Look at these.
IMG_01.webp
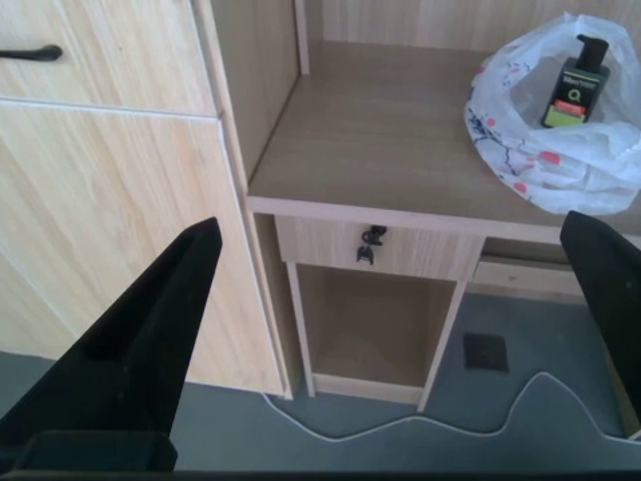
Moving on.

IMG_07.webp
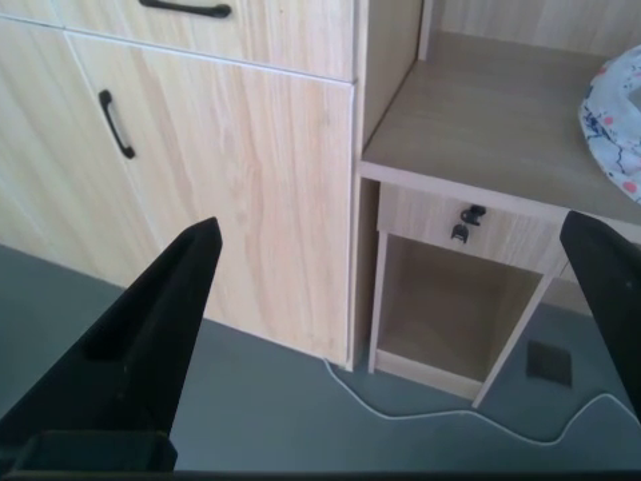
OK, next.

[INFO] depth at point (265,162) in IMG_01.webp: 0.588 m.
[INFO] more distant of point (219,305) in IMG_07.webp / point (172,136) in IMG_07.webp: Point (219,305) in IMG_07.webp.
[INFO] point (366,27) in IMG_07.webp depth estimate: 0.470 m.
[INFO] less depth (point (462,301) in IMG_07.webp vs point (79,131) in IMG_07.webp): Point (79,131) in IMG_07.webp.
